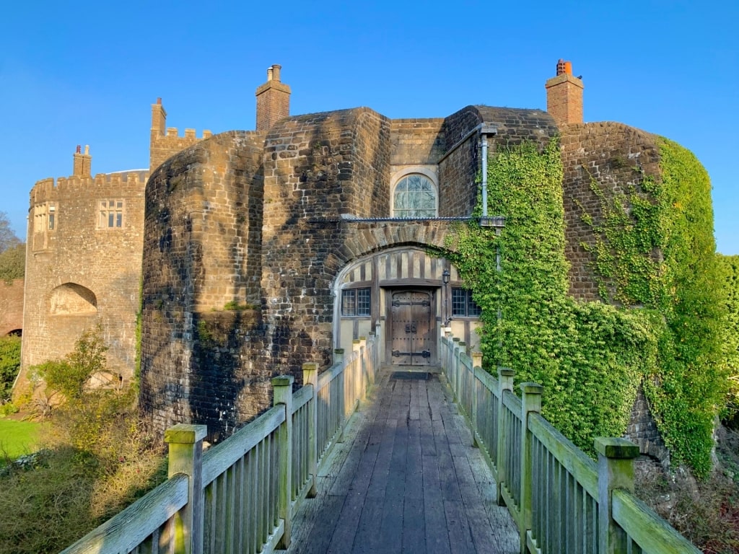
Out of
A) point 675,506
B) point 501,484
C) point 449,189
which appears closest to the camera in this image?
point 501,484

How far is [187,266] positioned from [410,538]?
11.1 metres

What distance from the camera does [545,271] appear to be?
11.3 meters

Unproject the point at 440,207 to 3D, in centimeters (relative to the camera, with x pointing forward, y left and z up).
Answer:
(1438, -231, 226)

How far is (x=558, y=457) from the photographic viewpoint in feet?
8.06

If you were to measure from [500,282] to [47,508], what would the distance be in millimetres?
11187

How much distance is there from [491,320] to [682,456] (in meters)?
5.82

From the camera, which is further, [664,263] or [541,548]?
[664,263]

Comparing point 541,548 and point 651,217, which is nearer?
point 541,548

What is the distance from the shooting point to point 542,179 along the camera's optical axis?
1173 cm

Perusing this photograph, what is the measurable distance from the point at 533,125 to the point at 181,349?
11778mm

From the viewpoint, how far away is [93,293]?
20828 millimetres

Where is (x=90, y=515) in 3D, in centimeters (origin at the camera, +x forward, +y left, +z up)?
(891, 561, -479)

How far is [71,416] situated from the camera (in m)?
13.9

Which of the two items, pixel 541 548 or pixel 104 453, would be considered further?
pixel 104 453

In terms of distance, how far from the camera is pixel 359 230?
12.0 meters

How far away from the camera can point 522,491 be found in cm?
317

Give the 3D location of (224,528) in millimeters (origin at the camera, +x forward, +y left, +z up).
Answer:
(2355, 769, -1337)

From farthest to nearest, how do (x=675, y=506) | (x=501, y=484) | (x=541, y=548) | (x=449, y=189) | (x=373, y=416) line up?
(x=449, y=189), (x=675, y=506), (x=373, y=416), (x=501, y=484), (x=541, y=548)

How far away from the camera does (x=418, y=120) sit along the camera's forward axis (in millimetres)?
14734

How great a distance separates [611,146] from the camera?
11609 mm

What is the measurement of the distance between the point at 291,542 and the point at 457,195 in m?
11.3

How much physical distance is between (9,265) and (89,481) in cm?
2116
